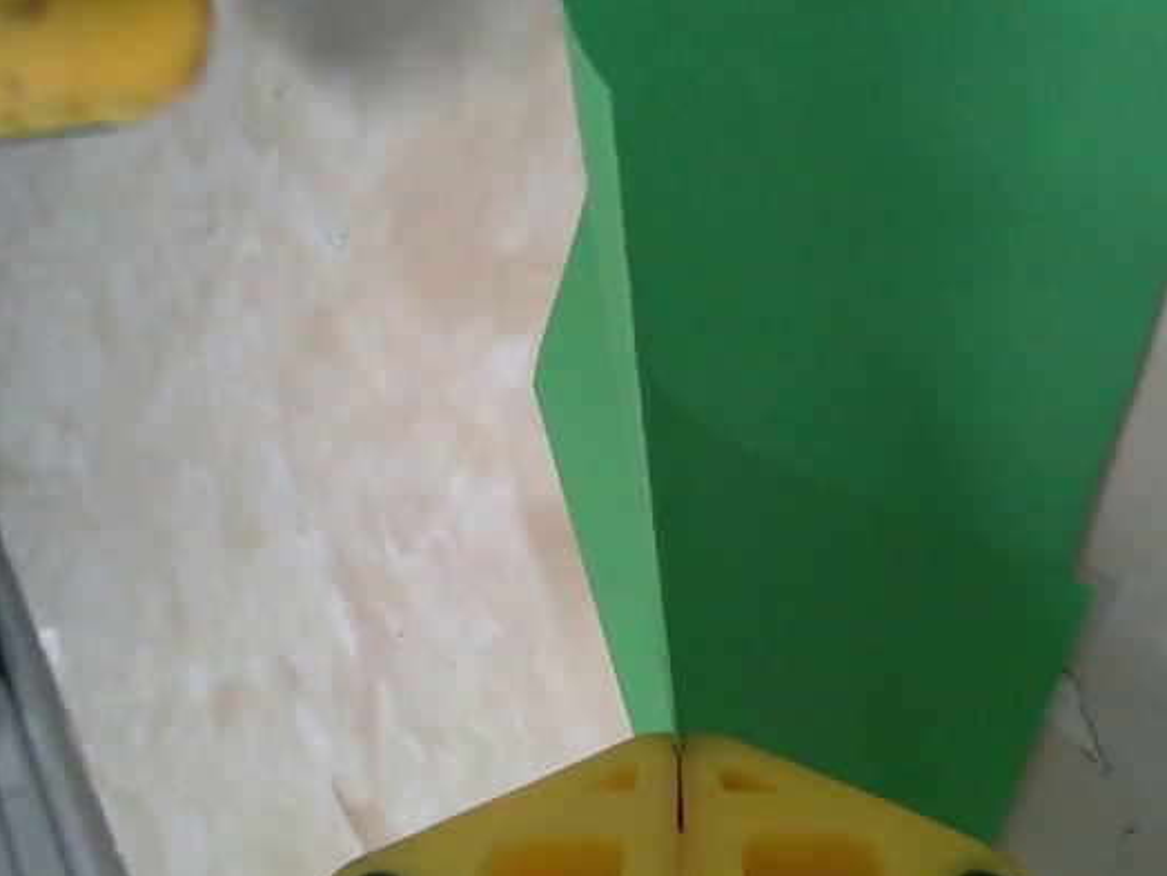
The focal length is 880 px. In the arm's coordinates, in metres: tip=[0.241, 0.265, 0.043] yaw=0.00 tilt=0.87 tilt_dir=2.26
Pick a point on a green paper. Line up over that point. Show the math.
Green paper: pixel (896, 161)
Spot straight below the gripper: (774, 757)
Error right in the image ~ 0.018 m
Error up in the image ~ 0.076 m
Image right, in the arm's axes = (cos(yaw), sin(yaw)) = (cos(0.00), sin(0.00)) = (1.000, 0.000)
Image up, in the arm's axes = (-sin(yaw), cos(yaw)) = (0.000, 1.000)
Move = error right * image right + error up * image up = 0.018 * (1.000, 0.000) + 0.076 * (0.000, 1.000) = (0.018, 0.076) m
New position = tip + move = (0.241, 0.265) + (0.018, 0.076) = (0.259, 0.341) m
Distance to move = sqrt(0.018**2 + 0.076**2) = 0.078 m
Lined up before the move (within 0.02 m)? 0.078 >= 0.02, so no
